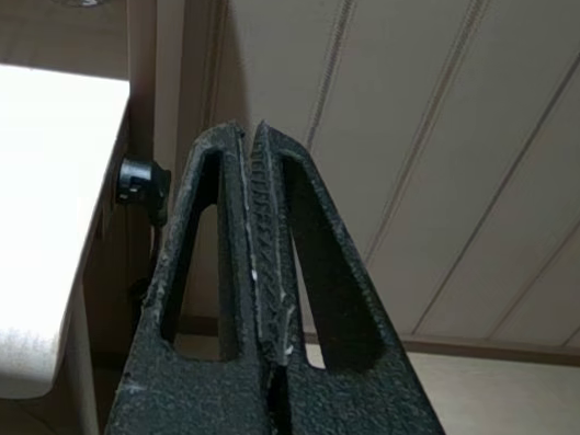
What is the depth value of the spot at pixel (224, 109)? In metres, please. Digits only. 0.726
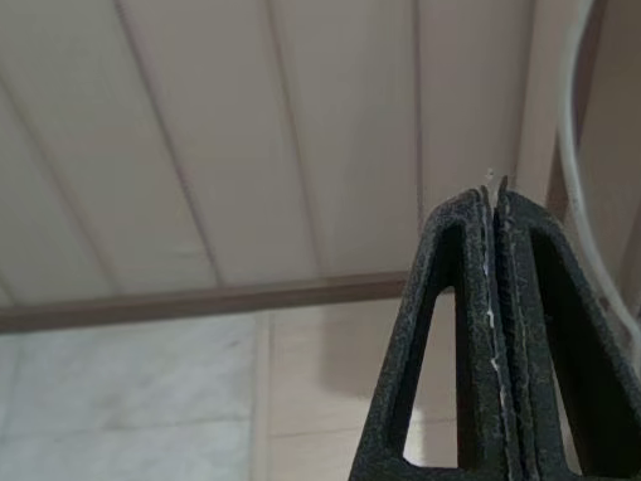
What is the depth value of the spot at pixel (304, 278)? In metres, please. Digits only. 0.974
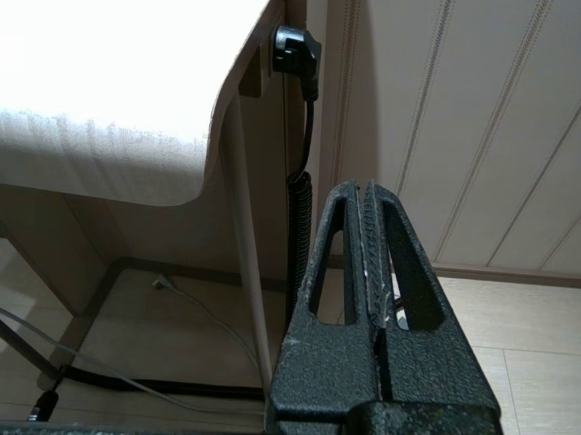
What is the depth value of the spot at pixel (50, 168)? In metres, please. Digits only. 0.252
